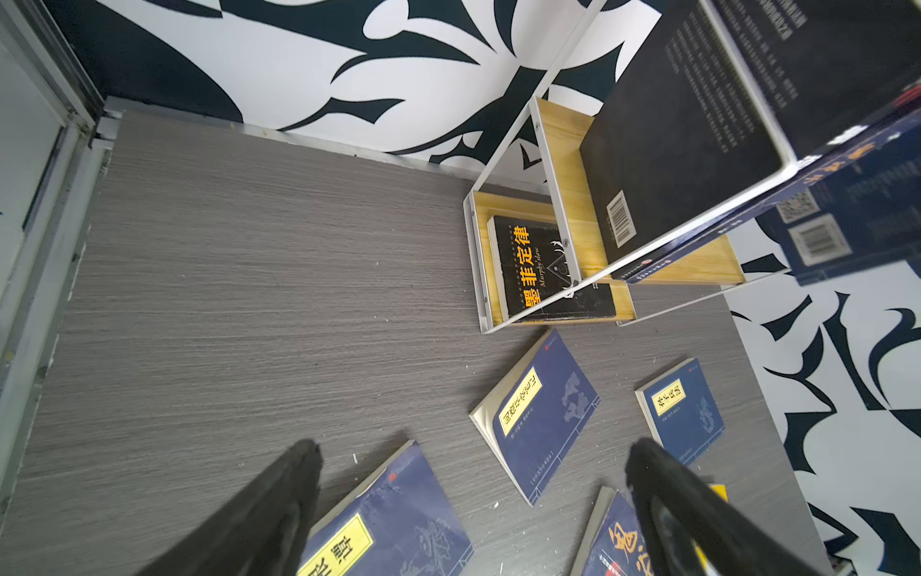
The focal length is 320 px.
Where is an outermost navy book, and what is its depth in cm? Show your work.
Pixel: (529, 418)
Edges: (502, 378), (572, 444)
Apparent size = √((572 - 502)² + (444 - 378)²) = 96 px
True size ≈ 13.8 cm
Distance = focal length · true size / apparent size = 320 · 13.8 / 96 = 46.0 cm
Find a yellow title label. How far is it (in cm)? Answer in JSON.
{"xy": [529, 387], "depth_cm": 44.4}
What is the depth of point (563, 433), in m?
0.456
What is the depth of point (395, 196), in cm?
47.7
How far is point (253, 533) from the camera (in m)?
0.068
